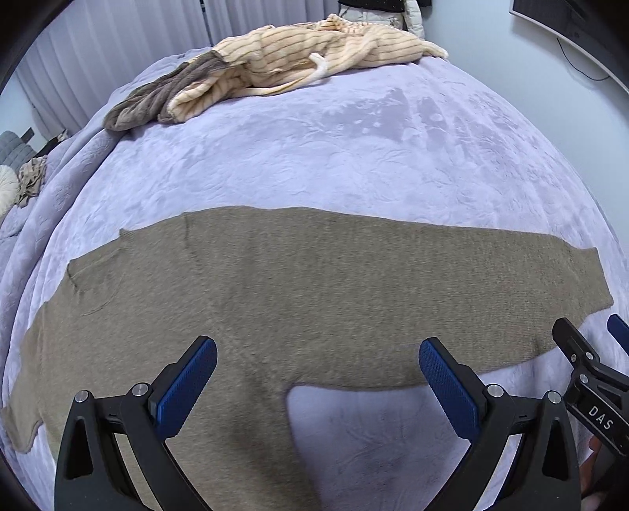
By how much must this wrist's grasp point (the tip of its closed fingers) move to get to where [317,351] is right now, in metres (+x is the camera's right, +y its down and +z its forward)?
(0.001, 0.023, 0.032)

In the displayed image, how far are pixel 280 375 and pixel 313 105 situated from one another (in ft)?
1.086

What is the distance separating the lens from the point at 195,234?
0.701 ft

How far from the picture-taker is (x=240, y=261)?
195 mm

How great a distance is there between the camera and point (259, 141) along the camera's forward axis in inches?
10.26

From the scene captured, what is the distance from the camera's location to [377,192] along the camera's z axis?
223mm

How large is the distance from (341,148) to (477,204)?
161 millimetres

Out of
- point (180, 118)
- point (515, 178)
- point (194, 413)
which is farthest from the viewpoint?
point (180, 118)

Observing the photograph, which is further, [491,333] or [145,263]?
[145,263]

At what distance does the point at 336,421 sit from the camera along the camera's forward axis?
141 millimetres

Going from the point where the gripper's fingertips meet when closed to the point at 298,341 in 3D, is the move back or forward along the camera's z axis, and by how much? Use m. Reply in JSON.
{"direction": "forward", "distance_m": 0.037}

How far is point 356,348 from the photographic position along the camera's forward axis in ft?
0.532

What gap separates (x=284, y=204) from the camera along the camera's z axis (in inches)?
8.82

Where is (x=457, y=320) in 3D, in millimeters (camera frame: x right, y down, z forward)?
(107, 39, 160)

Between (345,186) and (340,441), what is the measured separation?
0.219 m

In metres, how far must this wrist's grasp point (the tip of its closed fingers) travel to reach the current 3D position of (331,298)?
0.051

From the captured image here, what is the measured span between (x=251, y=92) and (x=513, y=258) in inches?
18.23

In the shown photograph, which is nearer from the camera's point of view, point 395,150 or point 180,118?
point 395,150

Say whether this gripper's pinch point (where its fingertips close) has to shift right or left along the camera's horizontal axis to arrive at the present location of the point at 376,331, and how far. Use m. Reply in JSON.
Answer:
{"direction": "right", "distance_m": 0.043}

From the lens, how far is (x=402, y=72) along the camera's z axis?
357 millimetres

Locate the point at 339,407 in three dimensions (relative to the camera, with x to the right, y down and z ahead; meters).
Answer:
(0.016, 0.094, 0.146)

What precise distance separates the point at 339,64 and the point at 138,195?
1.400 feet

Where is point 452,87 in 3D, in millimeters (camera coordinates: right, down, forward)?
(256, -341, 308)

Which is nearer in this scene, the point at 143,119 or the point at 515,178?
the point at 515,178

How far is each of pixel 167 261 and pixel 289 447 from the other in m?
0.195

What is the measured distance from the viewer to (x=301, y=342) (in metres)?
0.167

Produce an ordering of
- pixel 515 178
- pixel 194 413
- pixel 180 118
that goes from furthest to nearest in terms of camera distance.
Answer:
1. pixel 180 118
2. pixel 515 178
3. pixel 194 413
